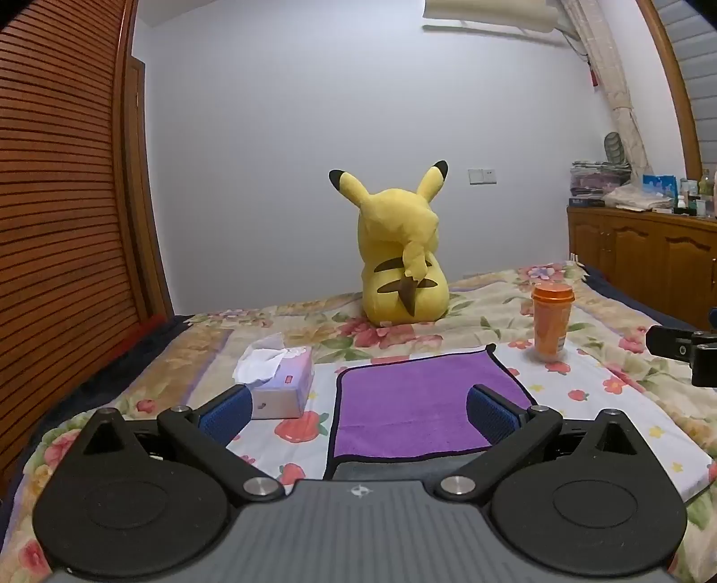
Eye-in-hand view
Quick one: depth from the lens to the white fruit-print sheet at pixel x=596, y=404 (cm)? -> About 40.4 cm
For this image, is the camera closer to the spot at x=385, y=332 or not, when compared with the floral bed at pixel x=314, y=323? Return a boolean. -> True
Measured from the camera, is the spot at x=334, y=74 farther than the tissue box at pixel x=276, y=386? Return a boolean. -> True
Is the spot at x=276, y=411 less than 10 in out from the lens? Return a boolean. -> False
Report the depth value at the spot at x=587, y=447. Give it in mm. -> About 65 mm
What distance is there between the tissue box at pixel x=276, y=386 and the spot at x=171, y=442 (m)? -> About 0.426 m
